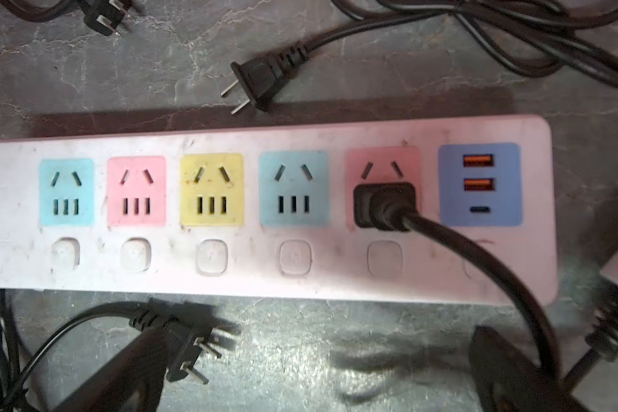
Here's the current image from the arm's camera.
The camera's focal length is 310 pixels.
> I need the width of the blue USB block near (480, 169). Use millimeters. Number only.
34
> The black plug near (263, 76) or the blue USB block near (480, 169): which one is nearer the camera?
blue USB block
> Looking at this photo, what's the depth of the power strip? Use millimeters. Number only.
156
